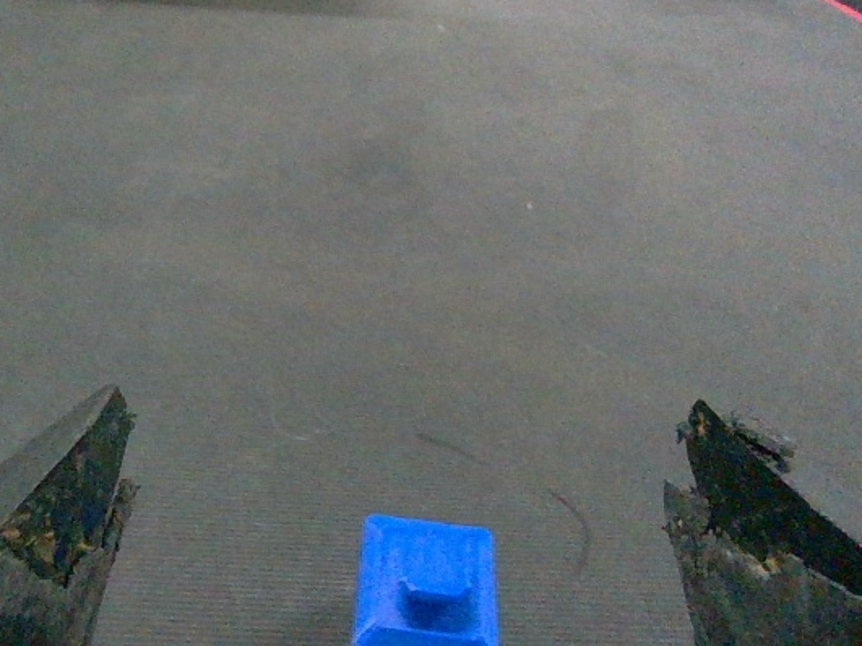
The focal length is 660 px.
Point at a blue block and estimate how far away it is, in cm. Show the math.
Pixel: (427, 590)
Edges: (357, 580), (494, 580)
Size in pixels = 494 − 357 = 137 px
Physical size ≈ 4.4 cm
Depth = focal length × physical size ÷ size in pixels = 660 × 4.4 ÷ 137 = 21.2 cm
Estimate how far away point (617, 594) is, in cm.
28.1
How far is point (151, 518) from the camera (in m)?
0.30
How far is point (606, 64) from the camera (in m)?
0.79
